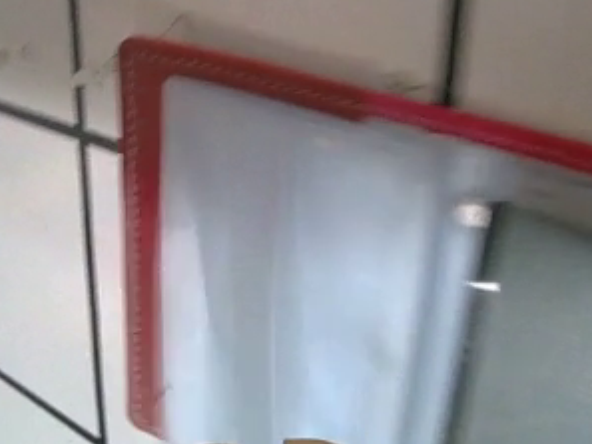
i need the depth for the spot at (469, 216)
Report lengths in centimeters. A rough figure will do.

Measured from the camera, the spot at (469, 216) is 13 cm away.

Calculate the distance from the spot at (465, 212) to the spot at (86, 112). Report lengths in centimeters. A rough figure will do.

The vector from the spot at (465, 212) to the spot at (86, 112) has a length of 11 cm.

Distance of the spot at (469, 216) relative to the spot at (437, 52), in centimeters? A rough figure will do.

Taking depth into account, the spot at (437, 52) and the spot at (469, 216) are 3 cm apart.

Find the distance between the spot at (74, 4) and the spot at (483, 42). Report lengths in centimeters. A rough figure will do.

The direct distance between the spot at (74, 4) and the spot at (483, 42) works out to 10 cm.

